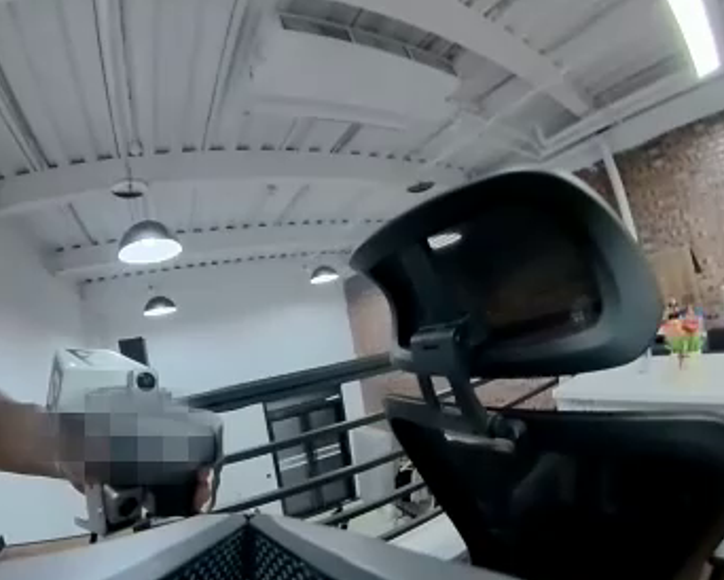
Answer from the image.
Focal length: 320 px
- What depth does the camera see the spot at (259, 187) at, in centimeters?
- That's 372.1 cm.
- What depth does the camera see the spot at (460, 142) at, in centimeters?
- That's 309.1 cm.
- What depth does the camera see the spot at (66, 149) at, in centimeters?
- That's 183.7 cm.
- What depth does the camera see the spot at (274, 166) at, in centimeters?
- That's 304.7 cm.
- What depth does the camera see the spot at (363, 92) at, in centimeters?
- That's 222.4 cm.
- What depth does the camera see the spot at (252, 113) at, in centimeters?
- That's 204.4 cm.
